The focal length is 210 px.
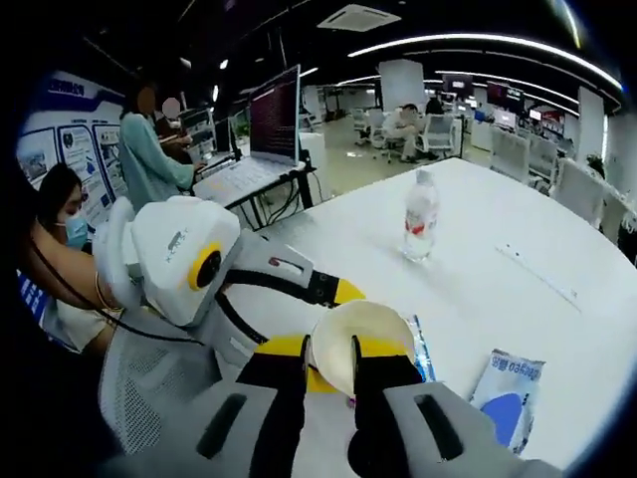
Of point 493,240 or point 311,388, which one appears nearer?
point 311,388

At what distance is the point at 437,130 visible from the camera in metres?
2.195

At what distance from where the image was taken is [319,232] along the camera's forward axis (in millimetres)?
503

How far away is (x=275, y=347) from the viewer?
8.9 cm

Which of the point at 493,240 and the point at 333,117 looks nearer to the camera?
the point at 493,240

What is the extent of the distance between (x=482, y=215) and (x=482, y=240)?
0.124m

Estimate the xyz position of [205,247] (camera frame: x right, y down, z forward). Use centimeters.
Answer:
(-5.7, 0.2, 8.7)

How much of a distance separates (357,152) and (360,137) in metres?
0.633

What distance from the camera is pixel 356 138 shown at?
446.0 cm

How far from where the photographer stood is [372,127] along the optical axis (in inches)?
135.50

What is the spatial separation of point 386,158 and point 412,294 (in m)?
3.583

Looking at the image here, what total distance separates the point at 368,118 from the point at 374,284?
402.9 centimetres

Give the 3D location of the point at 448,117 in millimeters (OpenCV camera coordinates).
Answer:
(1586, -1654, 2051)

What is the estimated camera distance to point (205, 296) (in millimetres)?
113

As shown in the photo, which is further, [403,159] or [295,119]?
[403,159]

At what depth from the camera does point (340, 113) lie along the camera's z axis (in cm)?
491.7

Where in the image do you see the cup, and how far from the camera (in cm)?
[334,344], 13.4 cm

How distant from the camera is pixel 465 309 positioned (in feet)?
0.899
